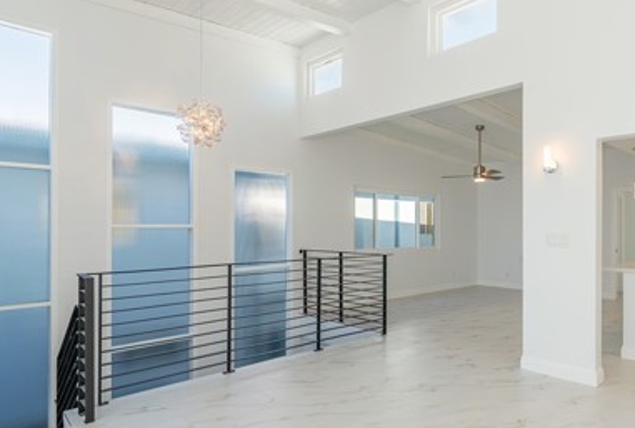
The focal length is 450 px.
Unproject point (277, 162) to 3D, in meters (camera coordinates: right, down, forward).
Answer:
(-0.55, -0.80, 7.37)

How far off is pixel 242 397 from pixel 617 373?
11.1 feet

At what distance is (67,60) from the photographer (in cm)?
578

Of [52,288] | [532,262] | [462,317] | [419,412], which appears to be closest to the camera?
[419,412]

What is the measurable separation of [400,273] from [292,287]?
2.66m

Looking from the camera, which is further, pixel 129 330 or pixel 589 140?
pixel 129 330

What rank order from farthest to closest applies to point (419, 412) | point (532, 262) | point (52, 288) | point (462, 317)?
point (462, 317) → point (52, 288) → point (532, 262) → point (419, 412)

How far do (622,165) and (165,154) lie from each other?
7.69 m

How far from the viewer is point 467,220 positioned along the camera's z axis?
1041cm

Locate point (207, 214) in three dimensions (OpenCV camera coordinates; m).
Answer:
(-1.43, 0.01, 6.60)

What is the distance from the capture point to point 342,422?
324 centimetres

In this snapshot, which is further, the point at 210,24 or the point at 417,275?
the point at 417,275

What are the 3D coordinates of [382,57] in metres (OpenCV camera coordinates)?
(0.87, -1.99, 5.79)

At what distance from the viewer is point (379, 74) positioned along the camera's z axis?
19.2 feet

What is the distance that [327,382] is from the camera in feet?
13.4

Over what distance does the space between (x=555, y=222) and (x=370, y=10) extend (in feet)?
12.2

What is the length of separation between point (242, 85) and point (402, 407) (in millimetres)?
5233

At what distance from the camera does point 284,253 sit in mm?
7475

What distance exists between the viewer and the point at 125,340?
19.7 ft

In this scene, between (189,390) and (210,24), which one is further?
(210,24)

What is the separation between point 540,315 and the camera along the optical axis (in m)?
3.94

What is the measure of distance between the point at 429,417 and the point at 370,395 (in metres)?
0.63

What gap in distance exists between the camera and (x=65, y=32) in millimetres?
5784
